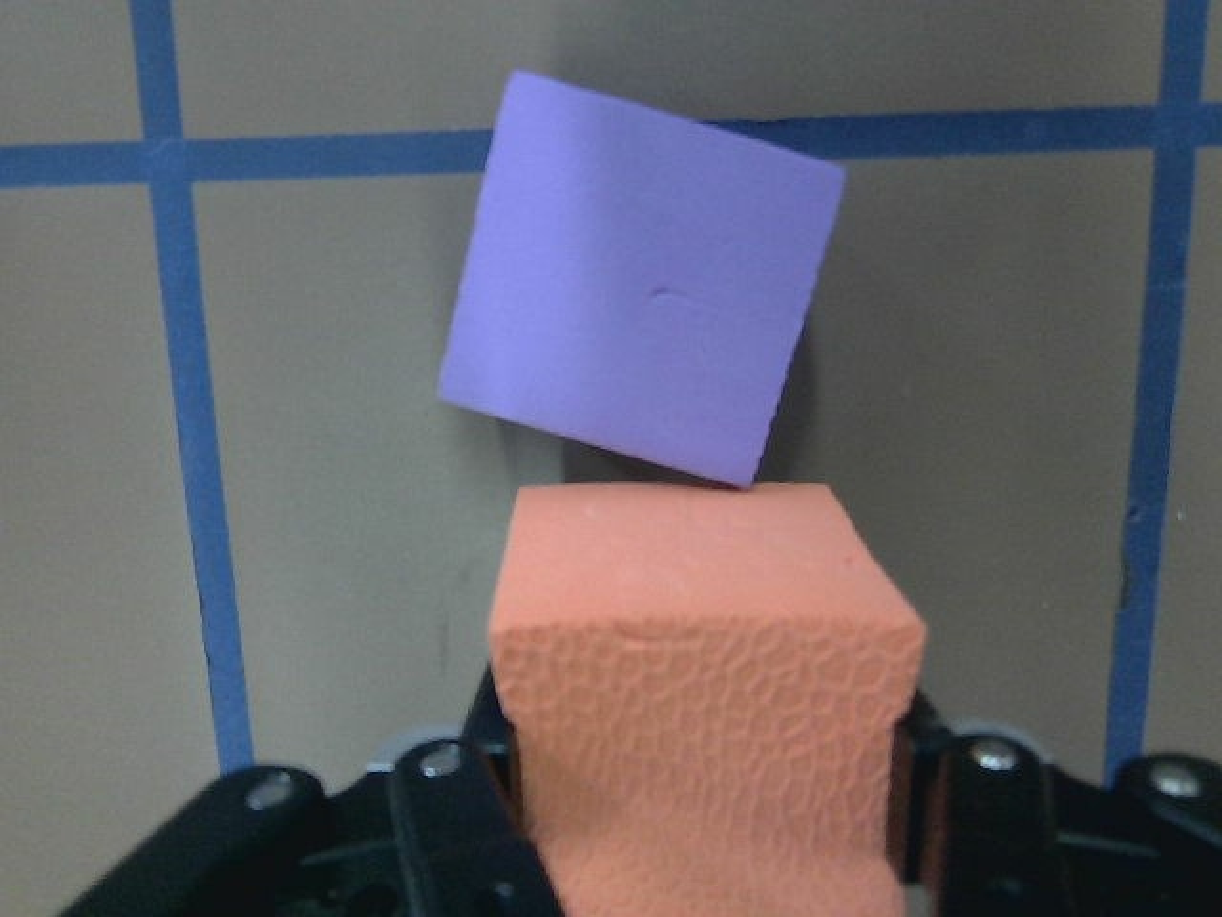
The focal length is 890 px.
- Quick one: is the purple block at pixel (642, 304) under 10 centimetres wide?
- yes
- How far is the orange block at pixel (695, 593) away from the purple block at pixel (642, 304), in cm?
- 5.5 centimetres
- Which is farther away in this picture, the purple block at pixel (642, 304) or the orange block at pixel (695, 593)?
- the purple block
